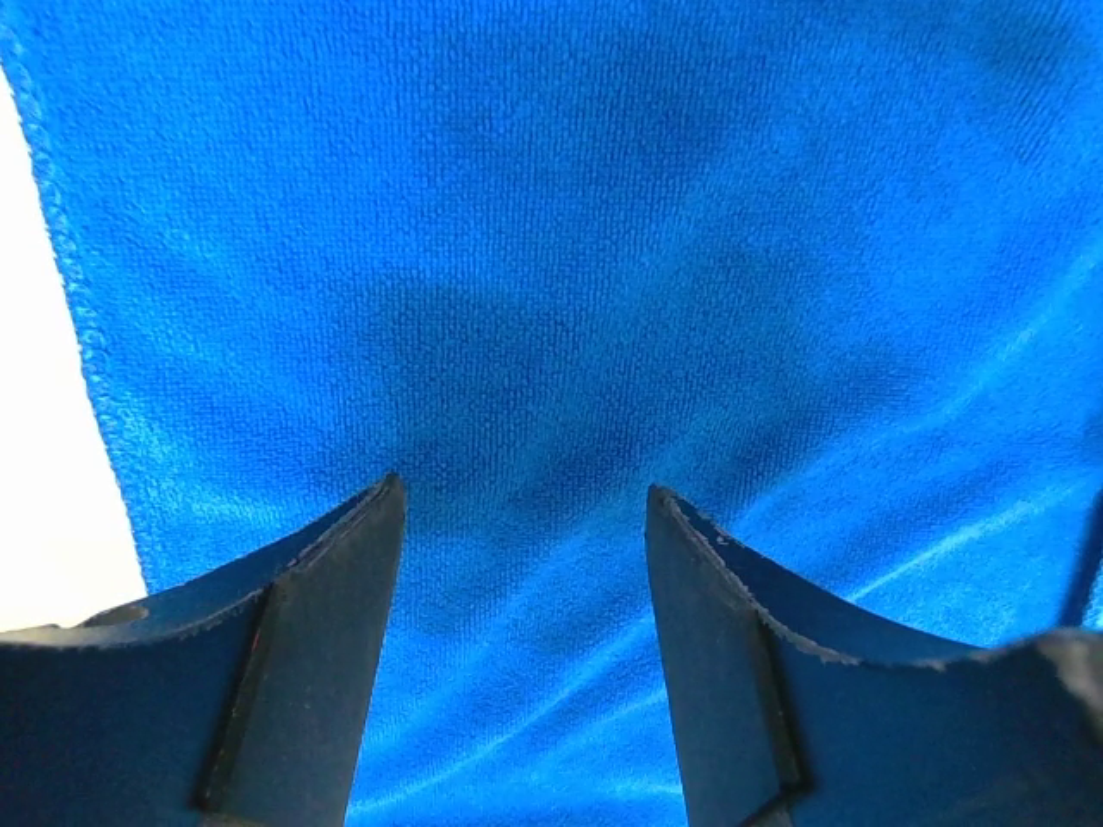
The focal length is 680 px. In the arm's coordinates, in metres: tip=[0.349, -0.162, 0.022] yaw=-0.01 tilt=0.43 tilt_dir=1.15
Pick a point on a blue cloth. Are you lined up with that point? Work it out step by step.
Blue cloth: at (542, 259)
Spot straight below the gripper: (516, 474)
Offset right in the picture ≈ 0.005 m
Offset up in the picture ≈ 0.051 m
Picture right, in the arm's axes = (cos(yaw), sin(yaw)) = (cos(-0.01), sin(-0.01)) = (1.000, -0.010)
Picture up, in the arm's axes = (-sin(yaw), cos(yaw)) = (0.010, 1.000)
Move = offset right * picture right + offset up * picture up = 0.005 * (1.000, -0.010) + 0.051 * (0.010, 1.000) = (0.006, 0.051) m
Target = tip + move = (0.349, -0.162) + (0.006, 0.051) = (0.355, -0.111) m
Length of the move = sqrt(0.006^2 + 0.051^2) = 0.051 m
Lined up (within 0.02 m)? 0.051 >= 0.02, so no
